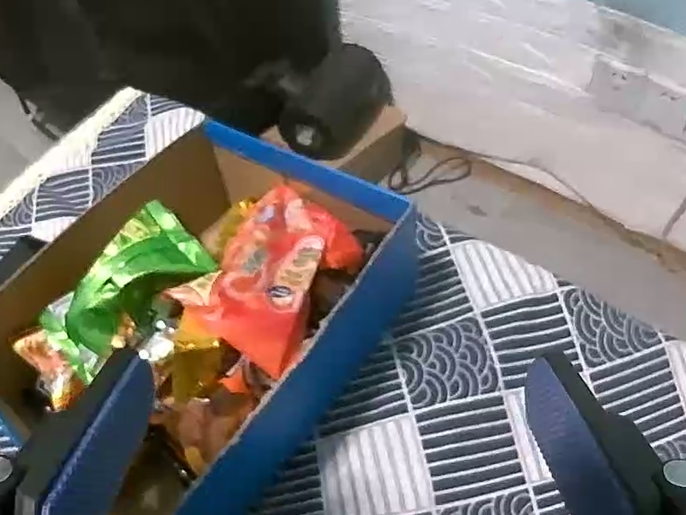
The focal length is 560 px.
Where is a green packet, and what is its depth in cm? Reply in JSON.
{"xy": [151, 255], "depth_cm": 36.3}
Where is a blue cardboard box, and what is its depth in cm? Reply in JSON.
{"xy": [217, 166], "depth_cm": 52.3}
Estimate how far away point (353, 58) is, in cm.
101.1
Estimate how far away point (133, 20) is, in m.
0.703
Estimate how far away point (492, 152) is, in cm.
101.7
